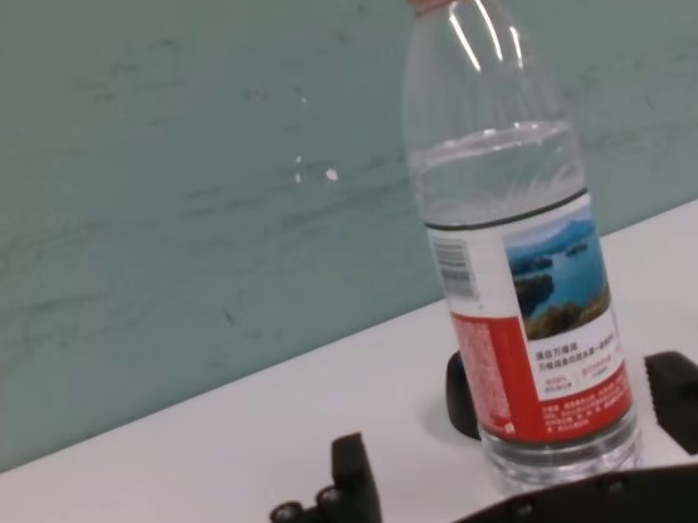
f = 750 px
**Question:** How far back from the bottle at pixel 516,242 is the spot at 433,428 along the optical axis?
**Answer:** Looks like 0.139 m.

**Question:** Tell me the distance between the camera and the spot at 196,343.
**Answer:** Estimated at 0.545 m.

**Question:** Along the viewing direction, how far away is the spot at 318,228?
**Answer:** I'd say 0.570 m.

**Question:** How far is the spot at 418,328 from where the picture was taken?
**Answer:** 0.563 m, roughly.

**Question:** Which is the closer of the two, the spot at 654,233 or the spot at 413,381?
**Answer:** The spot at 413,381.

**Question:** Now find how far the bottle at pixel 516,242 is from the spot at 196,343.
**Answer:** The distance is about 0.330 m.

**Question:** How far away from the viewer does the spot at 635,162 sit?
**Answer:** Close to 0.671 m.

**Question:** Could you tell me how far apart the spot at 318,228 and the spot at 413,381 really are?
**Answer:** 0.152 m or so.

